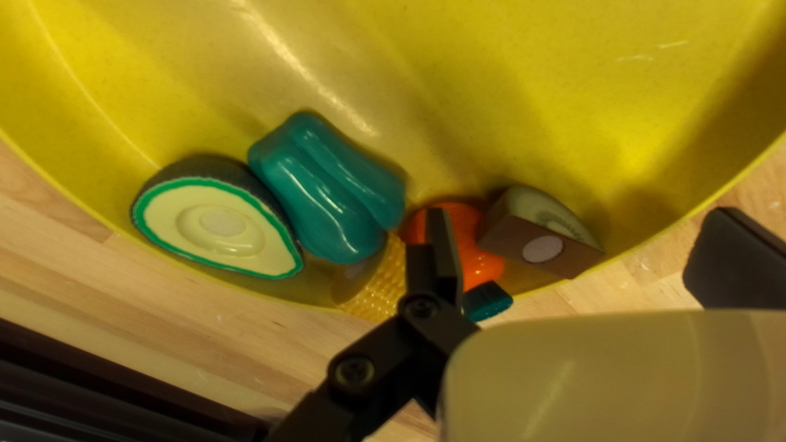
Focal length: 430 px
### If the photo were cut along a vertical line running between the orange vegetable @ <481, 263> and the teal pepper @ <339, 194>, which piece would hold the teal pepper @ <339, 194>, the left or right one? Return JSON.
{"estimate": "left"}

### Discarding the one that sits higher in the picture, which of the orange vegetable @ <481, 263> or the teal pepper @ <339, 194> is kept? Return JSON.
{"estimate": "the orange vegetable"}

### To help a person at the camera spot the orange vegetable @ <481, 263>, should I tell them it's right or left of the teal pepper @ <339, 194>? Return JSON.
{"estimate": "right"}

